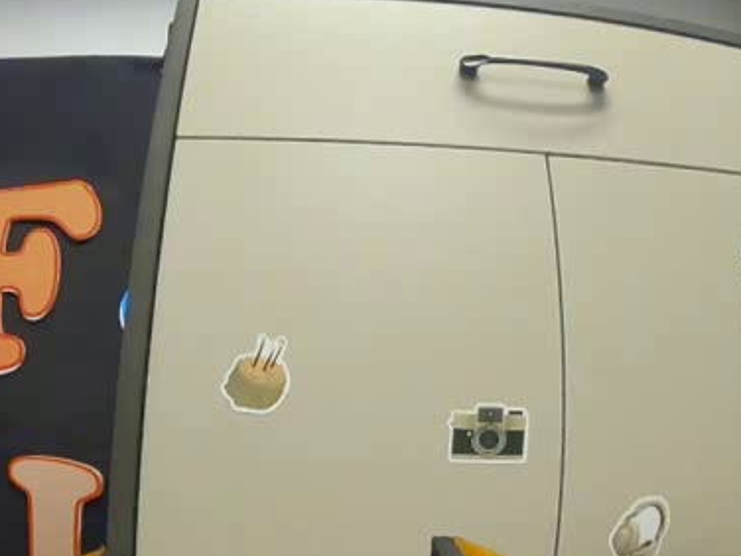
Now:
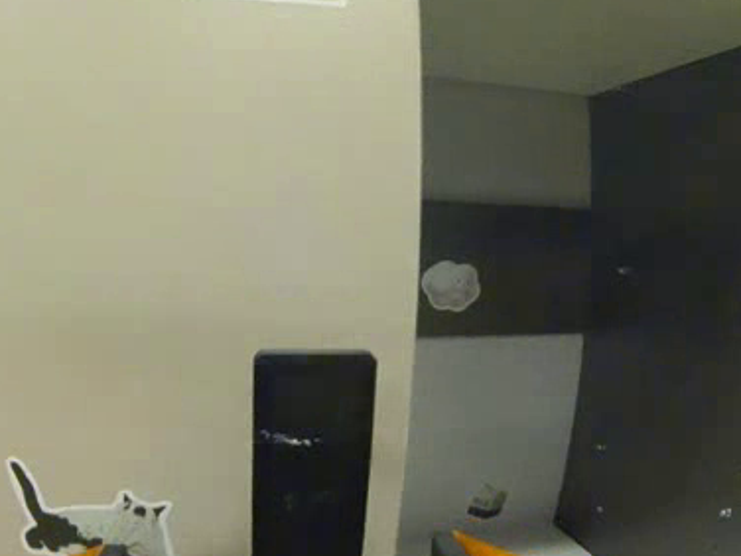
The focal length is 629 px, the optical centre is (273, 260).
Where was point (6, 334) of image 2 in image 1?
out of view
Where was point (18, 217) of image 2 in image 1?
out of view
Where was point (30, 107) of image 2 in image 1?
[376, 513]
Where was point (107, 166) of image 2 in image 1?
[418, 543]
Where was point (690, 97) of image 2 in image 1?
hidden
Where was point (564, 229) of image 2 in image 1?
hidden
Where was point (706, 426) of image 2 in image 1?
out of view
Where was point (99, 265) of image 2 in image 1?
out of view
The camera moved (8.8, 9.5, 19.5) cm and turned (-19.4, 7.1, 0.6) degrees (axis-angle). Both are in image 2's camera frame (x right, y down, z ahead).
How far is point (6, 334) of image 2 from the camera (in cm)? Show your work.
Same point in image 1: out of view, so can't triangulate
Estimated depth ~ 17.7 cm
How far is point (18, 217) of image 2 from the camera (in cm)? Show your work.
Same point in image 1: out of view, so can't triangulate
Estimated depth ~ 17.4 cm
